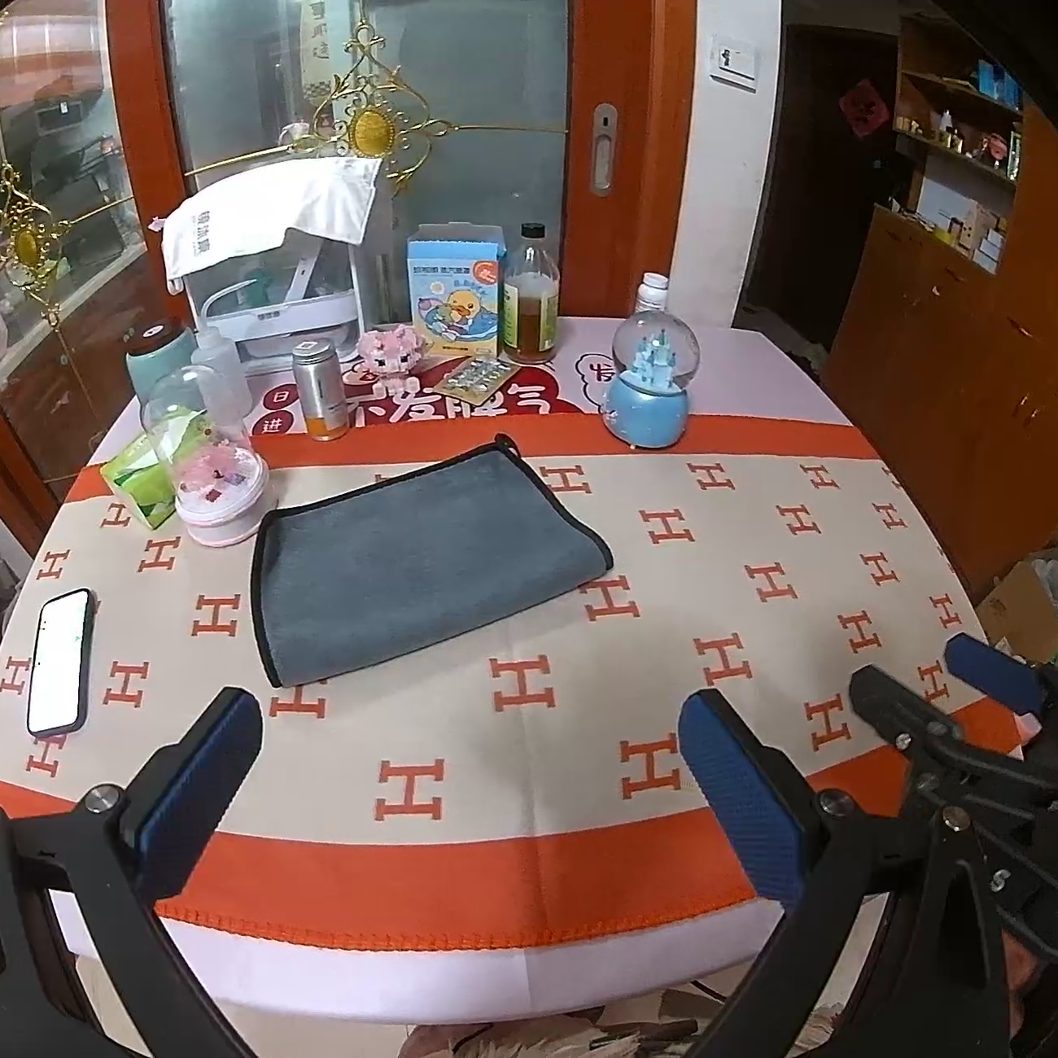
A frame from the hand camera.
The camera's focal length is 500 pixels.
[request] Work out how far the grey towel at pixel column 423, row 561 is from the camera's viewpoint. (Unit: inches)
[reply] 17.0
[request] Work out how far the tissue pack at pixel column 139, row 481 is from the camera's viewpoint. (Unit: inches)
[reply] 17.5
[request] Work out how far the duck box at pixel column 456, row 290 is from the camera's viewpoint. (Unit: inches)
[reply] 23.9
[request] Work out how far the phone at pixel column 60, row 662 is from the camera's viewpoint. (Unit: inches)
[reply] 14.4
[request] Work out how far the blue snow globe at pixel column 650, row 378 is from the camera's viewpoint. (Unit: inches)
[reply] 19.6
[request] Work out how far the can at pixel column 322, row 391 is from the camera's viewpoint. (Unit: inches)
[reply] 20.4
